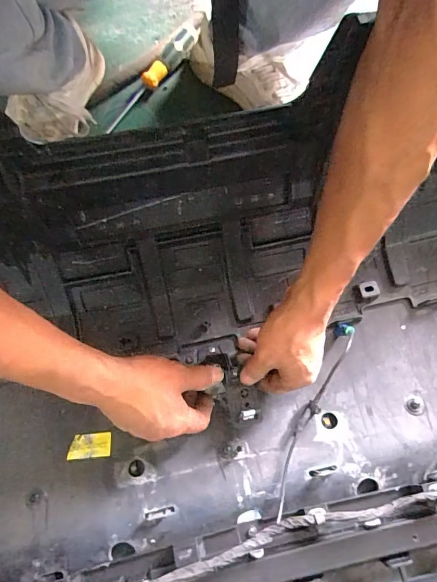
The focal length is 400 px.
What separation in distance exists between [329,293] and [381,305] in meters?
0.19

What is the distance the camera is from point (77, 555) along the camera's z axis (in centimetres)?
40.6

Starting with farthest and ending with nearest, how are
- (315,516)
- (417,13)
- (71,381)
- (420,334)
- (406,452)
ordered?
(420,334) → (406,452) → (315,516) → (71,381) → (417,13)

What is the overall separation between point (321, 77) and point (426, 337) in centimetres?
32.4

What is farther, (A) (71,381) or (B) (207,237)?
(B) (207,237)

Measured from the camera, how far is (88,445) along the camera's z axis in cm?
44.8

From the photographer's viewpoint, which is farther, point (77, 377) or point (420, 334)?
point (420, 334)

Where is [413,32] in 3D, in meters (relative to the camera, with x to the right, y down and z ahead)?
(0.119, -0.158, 0.247)

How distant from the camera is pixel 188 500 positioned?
42.6 centimetres

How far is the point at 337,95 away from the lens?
0.36 metres

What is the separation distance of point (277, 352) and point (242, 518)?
0.19 meters

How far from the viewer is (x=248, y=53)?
1.666ft

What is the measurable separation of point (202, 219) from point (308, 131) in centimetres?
14.9

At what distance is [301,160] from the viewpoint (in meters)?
0.42

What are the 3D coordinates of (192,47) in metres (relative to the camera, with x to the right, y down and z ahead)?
(-0.041, -0.383, 0.634)

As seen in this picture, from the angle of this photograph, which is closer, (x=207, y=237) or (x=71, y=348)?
(x=71, y=348)

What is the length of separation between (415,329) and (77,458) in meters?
0.42

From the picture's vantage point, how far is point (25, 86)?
14.92 inches

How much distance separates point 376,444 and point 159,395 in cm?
25.0

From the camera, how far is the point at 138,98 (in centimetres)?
61.4

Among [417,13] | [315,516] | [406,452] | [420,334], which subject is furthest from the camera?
[420,334]

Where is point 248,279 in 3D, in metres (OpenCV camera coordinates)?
(0.038, -0.014, 0.504)

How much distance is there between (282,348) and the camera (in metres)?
0.39
